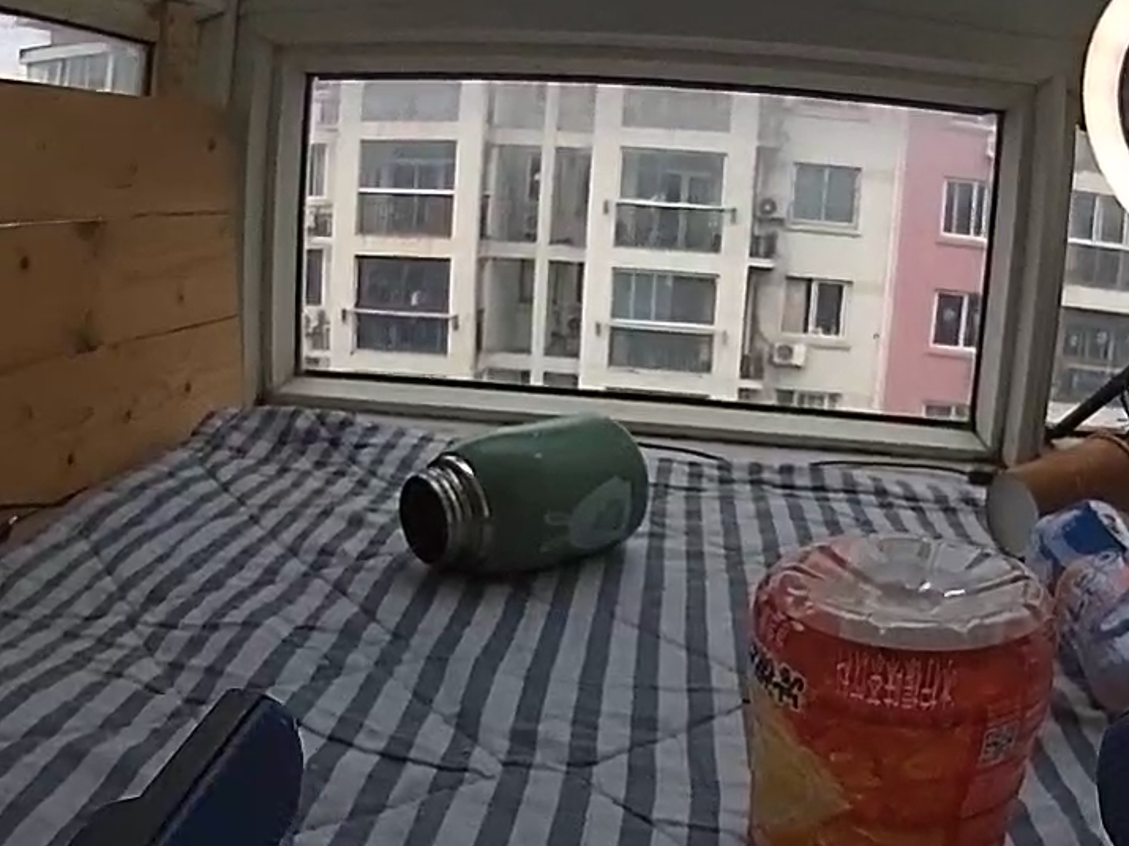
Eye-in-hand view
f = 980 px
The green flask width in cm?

7.6 cm

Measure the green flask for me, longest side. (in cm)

13.7 cm

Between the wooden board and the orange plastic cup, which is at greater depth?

the wooden board

